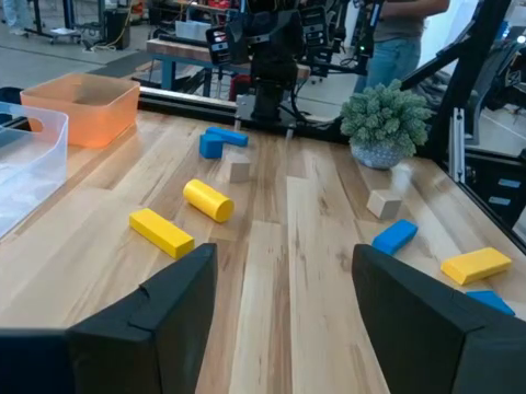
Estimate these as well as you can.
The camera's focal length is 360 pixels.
With x set to the yellow block at (x=152, y=226)'s center column, would img[:, :x] contain the tan block at (x=384, y=204)'s center? -> no
Seen from the wrist camera, if the tan block at (x=384, y=204) were carried over to a box held by the gripper, which way would the tan block at (x=384, y=204) move, right or left? -> left
